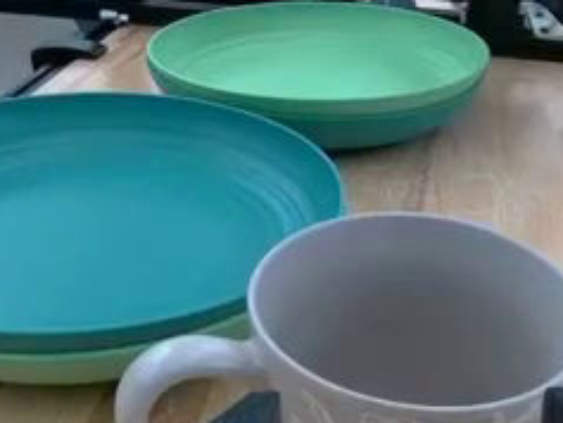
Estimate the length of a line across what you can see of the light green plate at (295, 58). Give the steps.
Real size ≈ 25.4 cm
Edges: (148, 63), (488, 53)
Size in the image = sqrt((488 - 148)^2 + (63 - 53)^2) = 340 px
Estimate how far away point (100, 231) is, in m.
0.426
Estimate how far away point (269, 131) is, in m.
0.459
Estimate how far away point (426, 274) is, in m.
0.289
